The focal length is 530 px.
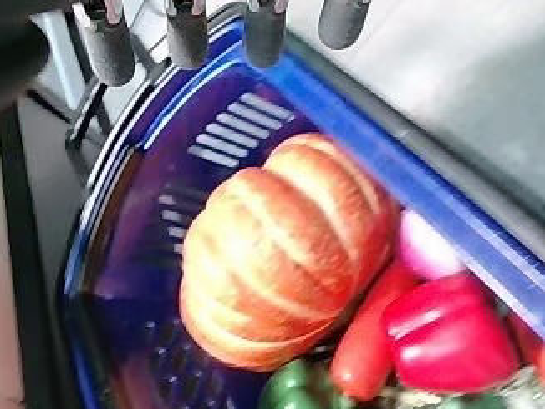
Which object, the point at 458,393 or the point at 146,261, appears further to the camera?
the point at 146,261

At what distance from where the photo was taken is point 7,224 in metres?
0.493

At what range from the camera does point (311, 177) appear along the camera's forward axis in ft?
1.492

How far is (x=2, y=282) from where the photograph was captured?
0.451 m

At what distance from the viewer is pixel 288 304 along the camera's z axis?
1.423ft

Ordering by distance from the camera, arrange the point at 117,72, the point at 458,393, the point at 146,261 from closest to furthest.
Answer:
the point at 117,72
the point at 458,393
the point at 146,261

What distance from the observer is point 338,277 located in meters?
0.439

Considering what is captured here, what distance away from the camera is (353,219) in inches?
17.60

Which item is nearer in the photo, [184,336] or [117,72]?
[117,72]

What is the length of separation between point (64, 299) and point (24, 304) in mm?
41

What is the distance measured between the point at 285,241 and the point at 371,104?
5.59 inches

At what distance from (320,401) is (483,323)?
15.7cm

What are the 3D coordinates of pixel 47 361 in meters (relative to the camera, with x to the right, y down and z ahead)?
(-0.190, 0.132, 0.440)

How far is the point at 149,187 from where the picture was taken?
0.535m

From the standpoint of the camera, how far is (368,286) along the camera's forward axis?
463mm

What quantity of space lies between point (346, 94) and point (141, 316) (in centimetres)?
31.3

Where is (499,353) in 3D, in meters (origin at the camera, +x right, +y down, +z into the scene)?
(0.154, 0.101, 0.387)

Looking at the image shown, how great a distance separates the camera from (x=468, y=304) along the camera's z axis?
398mm

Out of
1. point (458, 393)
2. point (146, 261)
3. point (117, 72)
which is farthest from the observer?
point (146, 261)

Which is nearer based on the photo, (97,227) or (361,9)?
(361,9)

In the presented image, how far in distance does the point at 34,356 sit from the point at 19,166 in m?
0.221

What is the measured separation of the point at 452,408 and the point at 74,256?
0.350 metres

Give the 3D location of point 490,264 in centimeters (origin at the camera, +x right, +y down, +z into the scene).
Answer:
(10.6, 2.9, 27.5)
